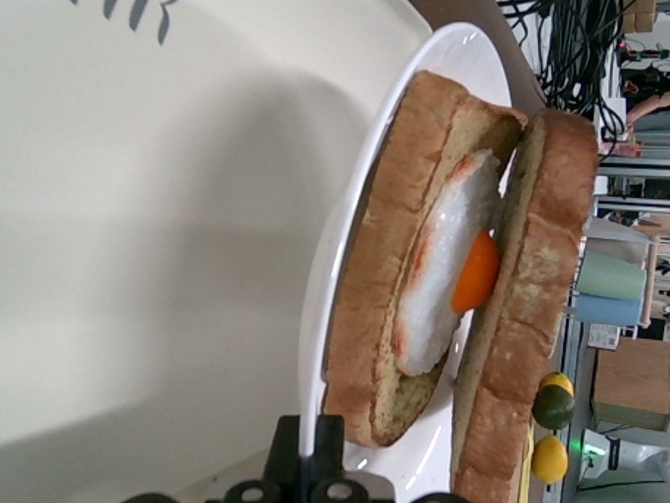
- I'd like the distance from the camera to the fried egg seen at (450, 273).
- 7.8 inches
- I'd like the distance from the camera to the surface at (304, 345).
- 6.4 inches
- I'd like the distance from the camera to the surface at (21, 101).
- 5.8 inches
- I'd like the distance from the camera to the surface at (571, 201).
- 7.0 inches
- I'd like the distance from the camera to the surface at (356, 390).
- 7.2 inches
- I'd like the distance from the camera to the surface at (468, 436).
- 7.3 inches
